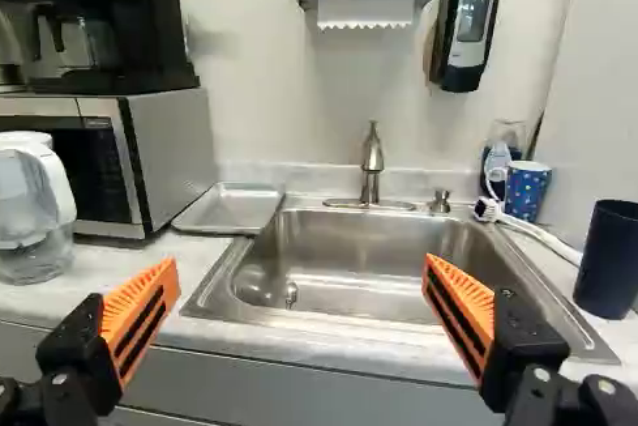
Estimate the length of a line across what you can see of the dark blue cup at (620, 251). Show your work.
True size ≈ 18.2 cm
Endpoints: (599, 317), (637, 203)
Size in the image = √((637 - 599)² + (317 - 203)²) = 120 px
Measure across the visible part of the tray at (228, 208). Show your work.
True size ≈ 23.6 cm
Endpoints: (187, 208), (277, 208)
Size in the image = 277 - 187 = 90 px
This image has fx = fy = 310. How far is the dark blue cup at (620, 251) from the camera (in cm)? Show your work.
Depth = focal length · true size / size in the image = 310 · 18.2 / 120 = 47.0 cm
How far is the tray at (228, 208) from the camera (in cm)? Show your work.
Depth = focal length · true size / size in the image = 310 · 23.6 / 90 = 81.3 cm
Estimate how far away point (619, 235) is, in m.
0.425
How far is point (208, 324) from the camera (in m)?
0.476
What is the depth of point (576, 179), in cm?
64.4
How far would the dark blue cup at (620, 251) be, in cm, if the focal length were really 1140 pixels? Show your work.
Depth = focal length · true size / size in the image = 1140 · 18.2 / 120 = 172.9 cm
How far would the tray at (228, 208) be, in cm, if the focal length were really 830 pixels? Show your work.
Depth = focal length · true size / size in the image = 830 · 23.6 / 90 = 217.6 cm
